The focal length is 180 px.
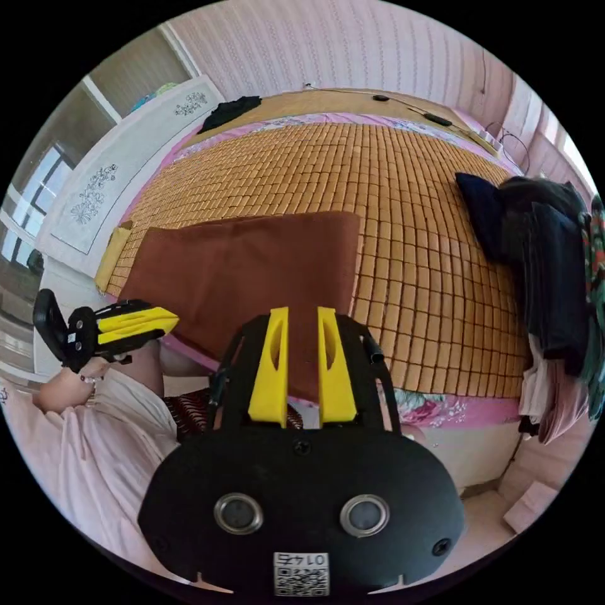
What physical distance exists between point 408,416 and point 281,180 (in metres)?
0.599

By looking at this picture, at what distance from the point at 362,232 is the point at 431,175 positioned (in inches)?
12.71

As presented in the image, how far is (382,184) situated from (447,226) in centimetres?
17.8

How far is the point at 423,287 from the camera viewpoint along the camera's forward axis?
0.262 metres

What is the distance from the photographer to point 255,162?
0.457 meters

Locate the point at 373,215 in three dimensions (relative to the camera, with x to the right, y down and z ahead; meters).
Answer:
(0.138, -0.189, 0.313)

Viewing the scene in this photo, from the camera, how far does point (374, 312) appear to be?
0.270m

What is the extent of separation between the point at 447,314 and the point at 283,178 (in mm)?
504

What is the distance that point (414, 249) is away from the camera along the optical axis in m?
0.281

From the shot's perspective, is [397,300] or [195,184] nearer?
[397,300]

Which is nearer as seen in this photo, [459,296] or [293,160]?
[459,296]

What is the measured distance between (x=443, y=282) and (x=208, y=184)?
739mm

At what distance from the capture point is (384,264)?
0.938 feet

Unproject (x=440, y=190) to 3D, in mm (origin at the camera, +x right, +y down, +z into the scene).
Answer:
(341, -300, 304)

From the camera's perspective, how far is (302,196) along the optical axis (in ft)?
1.207

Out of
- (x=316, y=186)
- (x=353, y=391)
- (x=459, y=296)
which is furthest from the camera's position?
(x=316, y=186)

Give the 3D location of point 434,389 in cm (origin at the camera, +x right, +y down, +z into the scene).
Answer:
(20.7, 12.8, 22.0)

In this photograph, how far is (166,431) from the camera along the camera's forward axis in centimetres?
26.0

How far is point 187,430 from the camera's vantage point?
0.301 metres

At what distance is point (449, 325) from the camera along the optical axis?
0.779ft

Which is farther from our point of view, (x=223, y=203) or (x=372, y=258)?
(x=223, y=203)

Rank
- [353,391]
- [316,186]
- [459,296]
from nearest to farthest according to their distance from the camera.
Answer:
[353,391] → [459,296] → [316,186]

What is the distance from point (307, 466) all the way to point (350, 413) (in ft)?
0.087
